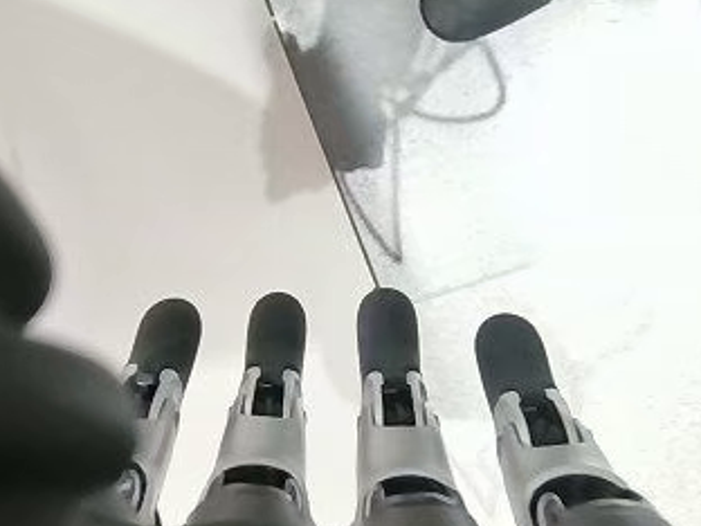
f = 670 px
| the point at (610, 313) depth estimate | 605 mm |
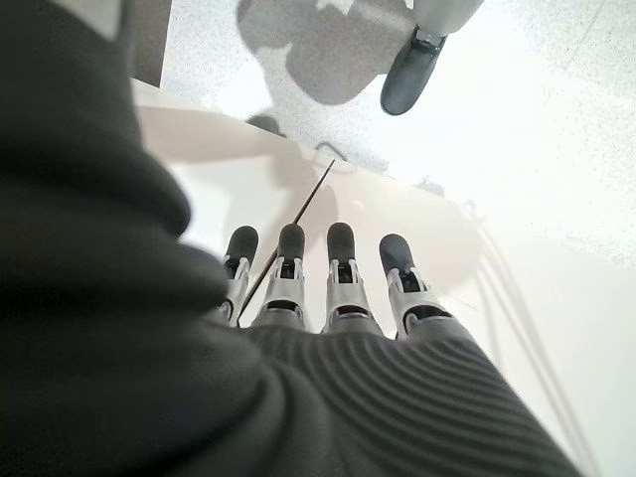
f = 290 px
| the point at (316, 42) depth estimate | 499 mm |
